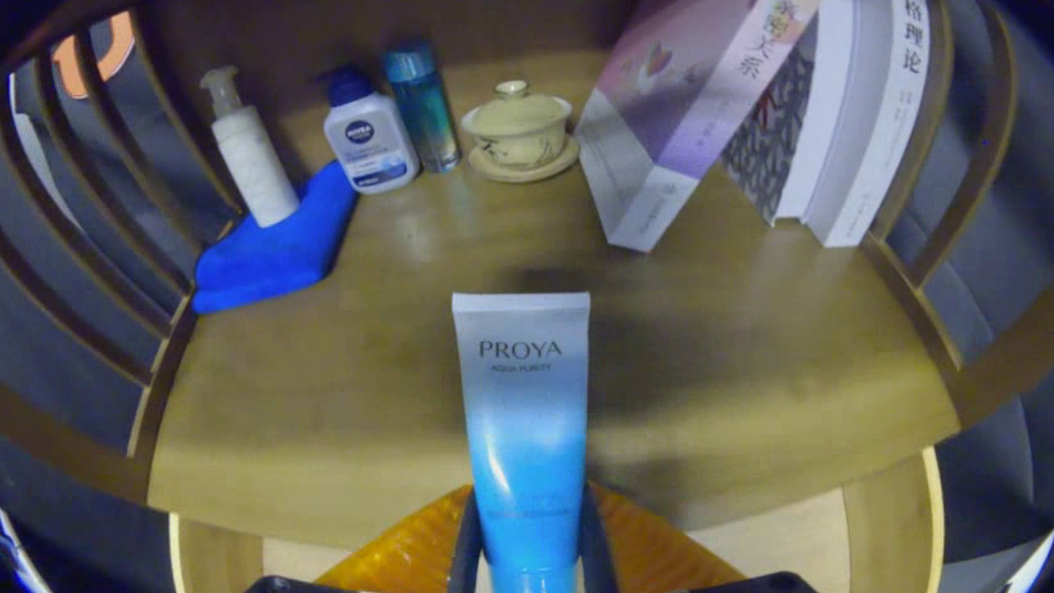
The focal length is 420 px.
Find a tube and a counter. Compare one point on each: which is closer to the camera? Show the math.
Tube: at (524, 437), depth ≈ 11.5 cm
Counter: at (755, 372), depth ≈ 19.0 cm
Comparison: 11.5 < 19.0
Answer: tube
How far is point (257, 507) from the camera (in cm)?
17.0
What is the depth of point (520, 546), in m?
0.116
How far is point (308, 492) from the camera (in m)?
0.177
